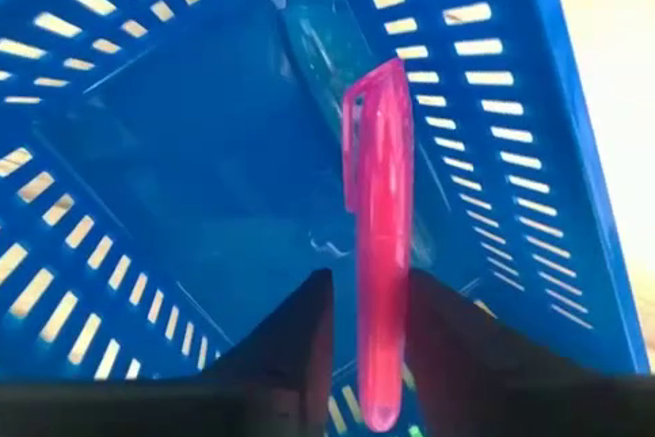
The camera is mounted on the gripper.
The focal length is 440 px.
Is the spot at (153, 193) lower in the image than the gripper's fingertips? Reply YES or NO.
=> NO
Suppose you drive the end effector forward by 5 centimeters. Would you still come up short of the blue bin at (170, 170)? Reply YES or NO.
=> NO
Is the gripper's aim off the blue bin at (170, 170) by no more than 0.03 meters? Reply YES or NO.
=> NO
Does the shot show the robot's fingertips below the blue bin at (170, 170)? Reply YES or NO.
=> YES
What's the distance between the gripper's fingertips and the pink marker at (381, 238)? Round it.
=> 2 centimeters
